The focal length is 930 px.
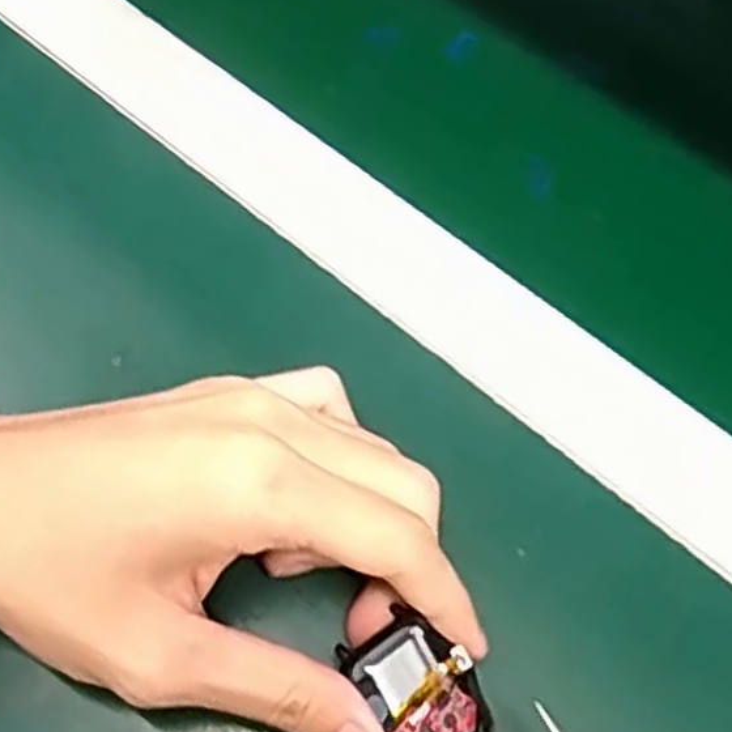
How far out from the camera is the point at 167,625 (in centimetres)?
22.9

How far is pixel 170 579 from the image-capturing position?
0.761 feet

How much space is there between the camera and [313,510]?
0.750 feet

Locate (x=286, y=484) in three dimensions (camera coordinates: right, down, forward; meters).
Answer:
(-0.019, 0.029, 0.225)

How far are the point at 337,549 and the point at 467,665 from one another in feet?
0.199

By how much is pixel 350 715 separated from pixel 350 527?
1.94 inches

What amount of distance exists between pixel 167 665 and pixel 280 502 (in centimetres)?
5.1

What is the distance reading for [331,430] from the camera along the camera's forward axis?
0.255 meters

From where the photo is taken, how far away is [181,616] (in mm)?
231

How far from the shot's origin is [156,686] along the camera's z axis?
229 millimetres

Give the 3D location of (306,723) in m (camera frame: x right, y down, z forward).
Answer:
(-0.016, 0.091, 0.238)

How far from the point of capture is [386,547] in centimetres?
24.0

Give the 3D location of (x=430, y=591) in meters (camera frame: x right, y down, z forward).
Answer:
(0.017, 0.061, 0.254)

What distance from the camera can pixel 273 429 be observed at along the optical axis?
0.783 feet

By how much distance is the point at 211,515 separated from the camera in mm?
222
